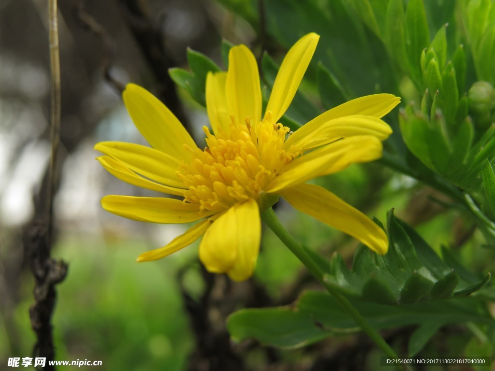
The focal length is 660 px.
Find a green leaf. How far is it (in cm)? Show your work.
Location: (396, 271)
Edges: (326, 271), (477, 281)
Size in the image = √((477 - 326)² + (281 - 271)²) = 151 px
Actual size ≈ 2.5 cm
Depth = focal length × actual size / size in the image = 660 × 2.5 / 151 = 10.9 cm
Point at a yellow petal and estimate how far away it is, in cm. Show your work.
Location: (327, 161)
Edges: (265, 189), (380, 141)
Size in the image = √((380 - 265)² + (189 - 141)²) = 125 px
Actual size ≈ 1.9 cm
Depth = focal length × actual size / size in the image = 660 × 1.9 / 125 = 10.0 cm
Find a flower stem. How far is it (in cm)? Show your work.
Location: (319, 275)
Edges: (263, 211), (393, 357)
Size in the image = √((393 - 263)² + (357 - 211)²) = 195 px
Actual size ≈ 3.2 cm
Depth = focal length × actual size / size in the image = 660 × 3.2 / 195 = 10.8 cm
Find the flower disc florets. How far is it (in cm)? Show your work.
Location: (235, 164)
Edges: (184, 196), (289, 130)
Size in the image = √((289 - 184)² + (196 - 130)²) = 124 px
Actual size ≈ 2.2 cm
Depth = focal length × actual size / size in the image = 660 × 2.2 / 124 = 11.7 cm
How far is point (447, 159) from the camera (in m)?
0.11
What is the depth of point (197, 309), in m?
0.17
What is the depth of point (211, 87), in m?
0.13
